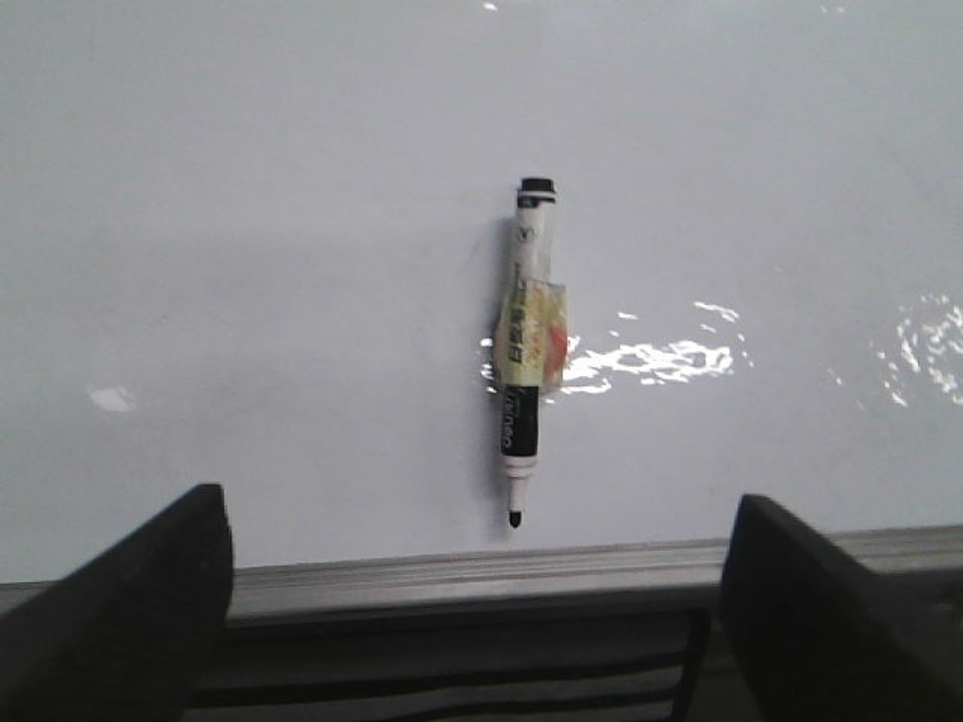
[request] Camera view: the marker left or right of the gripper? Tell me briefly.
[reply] right
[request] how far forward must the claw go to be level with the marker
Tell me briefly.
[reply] Roughly 16.3cm.
